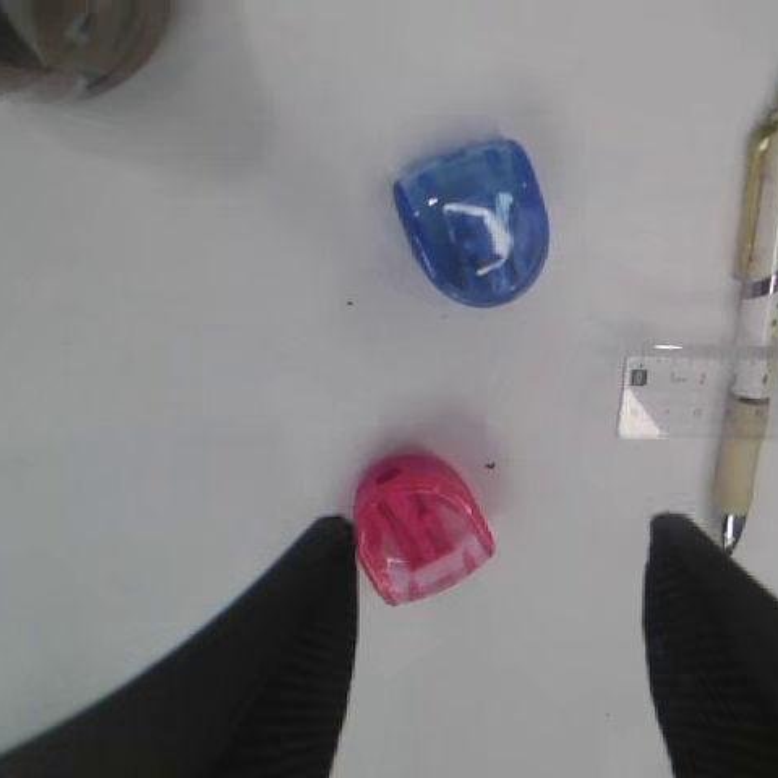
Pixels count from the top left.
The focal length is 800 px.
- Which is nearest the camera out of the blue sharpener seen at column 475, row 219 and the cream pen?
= blue sharpener
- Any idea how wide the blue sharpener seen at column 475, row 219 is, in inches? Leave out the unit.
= 1.4
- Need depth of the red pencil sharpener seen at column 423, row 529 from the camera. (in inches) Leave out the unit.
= 8.9
